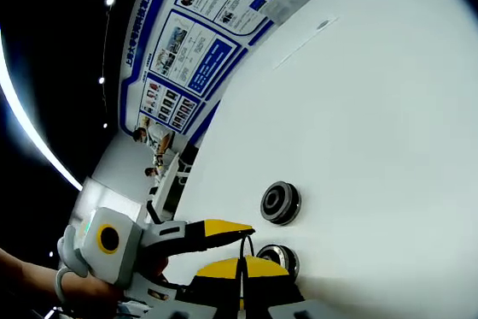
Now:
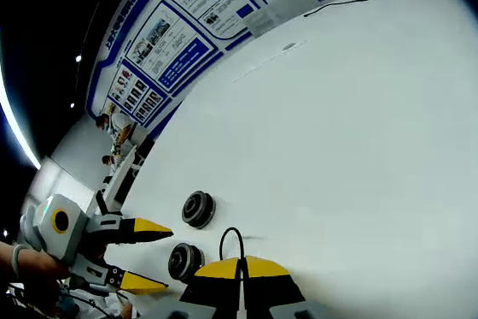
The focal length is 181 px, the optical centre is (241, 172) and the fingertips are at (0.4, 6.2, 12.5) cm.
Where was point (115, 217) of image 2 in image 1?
[177, 223]
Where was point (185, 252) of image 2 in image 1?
[277, 255]
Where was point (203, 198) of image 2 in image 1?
[287, 190]
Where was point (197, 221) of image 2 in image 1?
[283, 216]
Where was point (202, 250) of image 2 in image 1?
[294, 250]
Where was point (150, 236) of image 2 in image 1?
[226, 238]
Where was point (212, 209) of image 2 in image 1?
[298, 200]
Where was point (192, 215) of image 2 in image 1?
[277, 211]
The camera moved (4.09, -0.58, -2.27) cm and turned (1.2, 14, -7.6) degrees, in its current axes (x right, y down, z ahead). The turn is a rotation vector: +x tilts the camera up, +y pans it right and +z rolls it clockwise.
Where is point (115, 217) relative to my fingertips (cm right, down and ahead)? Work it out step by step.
Match in image 1: (177, 223)
Lens distortion: too large to triangulate
Estimated depth ≈ 18.4 cm
Right of the camera ≈ -15.9 cm
Down from the camera ≈ 5.8 cm
From the fingertips = (right, down, depth) − fingertips = (-15.9, 5.8, 18.4) − (0.4, 6.2, 12.5) = (-16.3, -0.4, 5.9) cm
Would closing now pinch that exact spot? no
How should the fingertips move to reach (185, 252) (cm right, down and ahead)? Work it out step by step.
Match in image 1: (277, 255)
Lens distortion: too large to triangulate
Estimated depth ≈ 16.0 cm
Right of the camera ≈ -5.5 cm
Down from the camera ≈ 7.9 cm
From the fingertips = (right, down, depth) − fingertips = (-5.5, 7.9, 16.0) − (0.4, 6.2, 12.5) = (-5.9, 1.7, 3.5) cm
Would closing now pinch that exact spot? no
